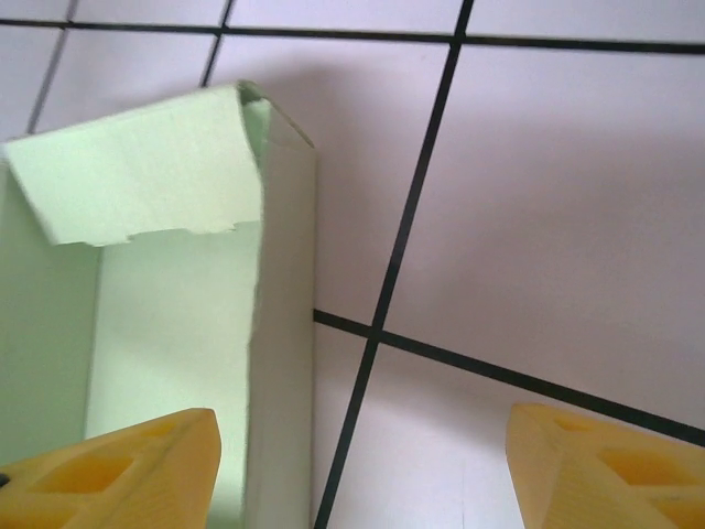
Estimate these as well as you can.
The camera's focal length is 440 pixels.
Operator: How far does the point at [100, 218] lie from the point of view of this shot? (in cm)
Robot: Around 15 centimetres
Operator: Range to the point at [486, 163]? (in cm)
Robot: Around 13 centimetres
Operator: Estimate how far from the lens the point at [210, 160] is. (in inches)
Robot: Around 5 inches
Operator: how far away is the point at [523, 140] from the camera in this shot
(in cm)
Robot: Around 13 centimetres
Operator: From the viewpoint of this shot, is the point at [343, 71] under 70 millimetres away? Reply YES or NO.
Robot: NO
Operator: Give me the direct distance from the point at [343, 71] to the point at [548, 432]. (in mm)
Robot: Around 134 millimetres
